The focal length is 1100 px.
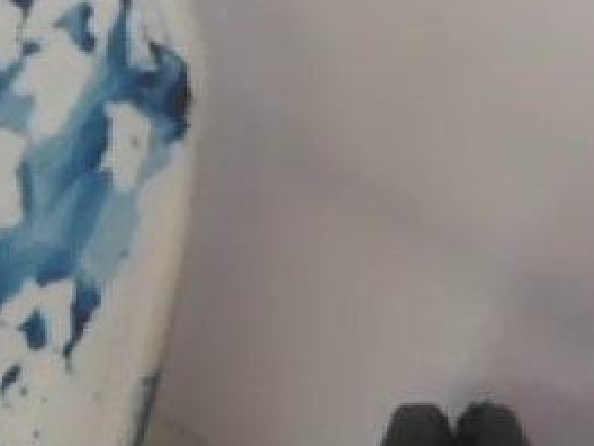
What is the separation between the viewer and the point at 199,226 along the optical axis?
14.6 centimetres

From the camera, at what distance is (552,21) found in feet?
0.500

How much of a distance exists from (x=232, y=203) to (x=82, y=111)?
2.6 centimetres

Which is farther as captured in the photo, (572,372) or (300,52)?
(300,52)

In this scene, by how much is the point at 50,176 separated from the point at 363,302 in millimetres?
40

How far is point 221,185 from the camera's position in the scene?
0.148 metres

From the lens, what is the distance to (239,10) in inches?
6.24

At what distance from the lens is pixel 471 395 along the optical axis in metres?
0.133

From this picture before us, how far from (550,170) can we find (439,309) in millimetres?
24

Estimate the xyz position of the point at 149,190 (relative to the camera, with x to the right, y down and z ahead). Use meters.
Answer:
(-0.015, -0.003, 0.119)

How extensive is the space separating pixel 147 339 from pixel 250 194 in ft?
0.121

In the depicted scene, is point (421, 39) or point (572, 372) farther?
point (421, 39)

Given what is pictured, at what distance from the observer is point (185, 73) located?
0.389 ft

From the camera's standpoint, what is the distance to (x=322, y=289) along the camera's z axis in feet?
0.460

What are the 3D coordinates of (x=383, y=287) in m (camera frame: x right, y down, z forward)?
(0.011, 0.008, 0.140)

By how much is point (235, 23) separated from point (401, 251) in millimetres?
42

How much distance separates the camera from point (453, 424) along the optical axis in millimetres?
113

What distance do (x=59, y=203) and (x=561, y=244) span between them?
2.40 inches

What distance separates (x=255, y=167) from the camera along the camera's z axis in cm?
14.8

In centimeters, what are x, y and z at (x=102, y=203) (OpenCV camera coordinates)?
(-2.1, -0.2, 12.4)
